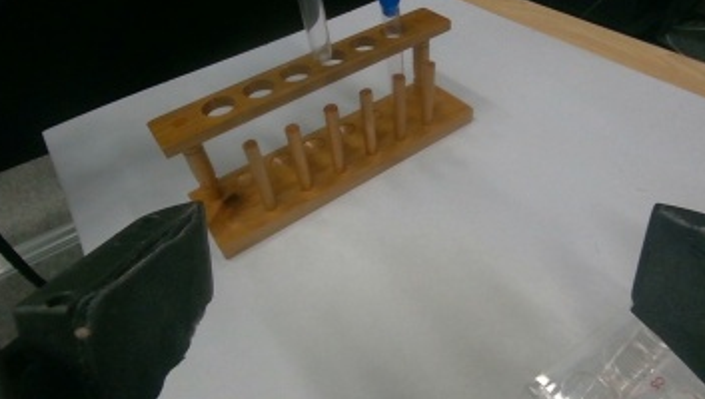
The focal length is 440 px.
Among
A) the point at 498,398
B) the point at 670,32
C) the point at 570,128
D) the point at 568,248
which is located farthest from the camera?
the point at 670,32

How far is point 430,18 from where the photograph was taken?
348 mm

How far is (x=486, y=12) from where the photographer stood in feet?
1.741

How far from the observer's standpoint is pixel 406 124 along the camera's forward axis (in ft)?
1.207

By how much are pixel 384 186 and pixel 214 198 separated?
0.129 metres

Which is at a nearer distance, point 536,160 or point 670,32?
point 536,160

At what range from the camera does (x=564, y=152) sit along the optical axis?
345 mm

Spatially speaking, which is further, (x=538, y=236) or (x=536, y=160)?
(x=536, y=160)

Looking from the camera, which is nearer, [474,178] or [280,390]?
[280,390]

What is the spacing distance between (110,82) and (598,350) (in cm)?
117.0

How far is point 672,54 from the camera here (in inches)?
18.00

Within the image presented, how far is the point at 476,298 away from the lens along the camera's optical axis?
10.49 inches

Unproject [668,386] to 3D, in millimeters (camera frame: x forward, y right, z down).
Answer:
(157, 119, 71)

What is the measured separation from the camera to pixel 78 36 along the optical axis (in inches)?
38.55

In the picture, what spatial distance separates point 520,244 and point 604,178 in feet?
0.316

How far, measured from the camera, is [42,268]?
1.170 m

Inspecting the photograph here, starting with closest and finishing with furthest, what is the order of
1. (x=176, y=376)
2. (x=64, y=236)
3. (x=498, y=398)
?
1. (x=498, y=398)
2. (x=176, y=376)
3. (x=64, y=236)

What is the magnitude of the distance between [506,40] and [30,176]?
1.551m

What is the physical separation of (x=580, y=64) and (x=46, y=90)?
3.675 feet

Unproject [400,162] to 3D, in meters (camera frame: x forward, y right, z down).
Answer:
(0.359, 0.040, -0.031)

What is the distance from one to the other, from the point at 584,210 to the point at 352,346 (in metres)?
0.190

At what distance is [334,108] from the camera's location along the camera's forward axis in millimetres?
296

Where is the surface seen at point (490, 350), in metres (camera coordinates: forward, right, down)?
(0.244, 0.079, 0.086)
